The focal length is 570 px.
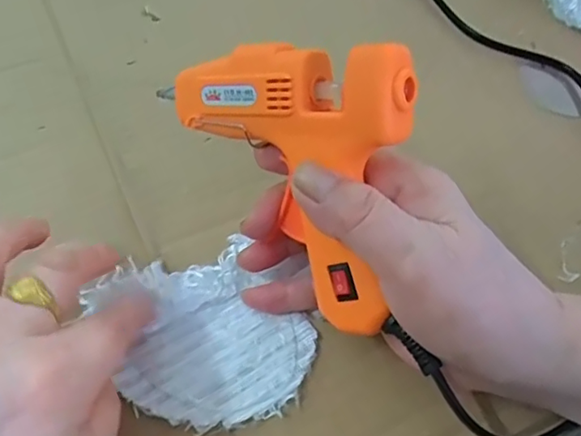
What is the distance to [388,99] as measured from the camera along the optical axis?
0.650 feet

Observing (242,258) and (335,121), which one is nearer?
(335,121)

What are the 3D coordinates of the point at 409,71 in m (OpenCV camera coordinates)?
(0.042, -0.051, 0.198)

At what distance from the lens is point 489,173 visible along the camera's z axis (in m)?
0.33

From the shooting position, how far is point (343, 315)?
229mm

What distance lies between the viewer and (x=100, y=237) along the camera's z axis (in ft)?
0.95

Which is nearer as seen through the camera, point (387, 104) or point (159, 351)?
point (387, 104)

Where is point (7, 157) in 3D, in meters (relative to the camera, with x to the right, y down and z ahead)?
(-0.153, -0.033, 0.306)

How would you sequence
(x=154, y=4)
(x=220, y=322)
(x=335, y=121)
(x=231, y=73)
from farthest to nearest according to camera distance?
(x=154, y=4) → (x=220, y=322) → (x=231, y=73) → (x=335, y=121)

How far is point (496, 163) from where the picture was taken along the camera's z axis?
0.33 m

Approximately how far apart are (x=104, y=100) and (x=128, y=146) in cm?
3.7

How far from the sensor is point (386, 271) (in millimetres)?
202

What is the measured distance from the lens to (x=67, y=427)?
0.18 meters

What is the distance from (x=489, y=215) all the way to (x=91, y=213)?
0.22 m

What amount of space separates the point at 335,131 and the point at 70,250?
0.367ft

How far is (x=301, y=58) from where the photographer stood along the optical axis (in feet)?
0.71

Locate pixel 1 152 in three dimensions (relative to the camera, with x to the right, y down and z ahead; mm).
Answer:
(-157, -35, 307)

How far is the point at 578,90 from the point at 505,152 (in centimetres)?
6.5

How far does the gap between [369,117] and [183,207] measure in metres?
0.12

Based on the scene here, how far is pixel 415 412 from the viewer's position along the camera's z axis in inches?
9.29

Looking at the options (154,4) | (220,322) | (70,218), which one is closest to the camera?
(220,322)

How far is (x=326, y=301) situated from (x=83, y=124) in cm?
17.9

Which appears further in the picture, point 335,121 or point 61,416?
point 335,121
